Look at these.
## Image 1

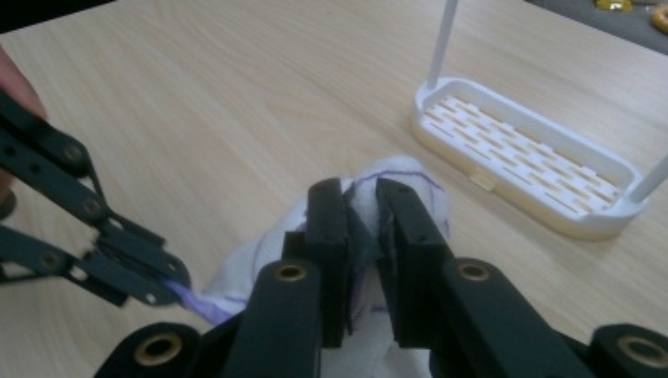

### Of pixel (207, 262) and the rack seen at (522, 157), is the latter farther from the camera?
yes

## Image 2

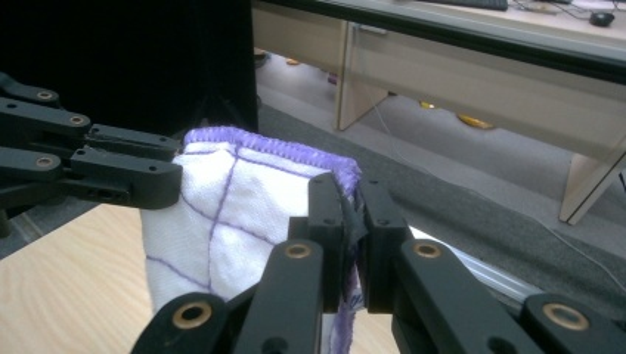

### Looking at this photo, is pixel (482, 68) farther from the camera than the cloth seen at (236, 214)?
yes

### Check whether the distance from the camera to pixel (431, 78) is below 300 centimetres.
yes

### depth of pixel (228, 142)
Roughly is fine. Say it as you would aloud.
thirteen centimetres

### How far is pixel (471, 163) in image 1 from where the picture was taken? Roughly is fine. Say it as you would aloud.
twenty-eight centimetres

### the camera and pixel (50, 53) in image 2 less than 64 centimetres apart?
no

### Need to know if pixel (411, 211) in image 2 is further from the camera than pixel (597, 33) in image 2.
yes

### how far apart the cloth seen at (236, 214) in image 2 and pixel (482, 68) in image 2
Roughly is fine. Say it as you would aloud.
one hundred forty-one centimetres

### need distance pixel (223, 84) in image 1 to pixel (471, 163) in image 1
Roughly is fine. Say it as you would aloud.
twenty-two centimetres

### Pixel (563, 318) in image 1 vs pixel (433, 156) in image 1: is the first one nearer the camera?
yes

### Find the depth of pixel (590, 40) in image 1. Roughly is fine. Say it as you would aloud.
forty-one centimetres

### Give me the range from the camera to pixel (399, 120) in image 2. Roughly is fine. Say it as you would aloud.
one hundred ninety-four centimetres

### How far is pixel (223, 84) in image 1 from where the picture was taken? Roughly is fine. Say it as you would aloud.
thirty-five centimetres

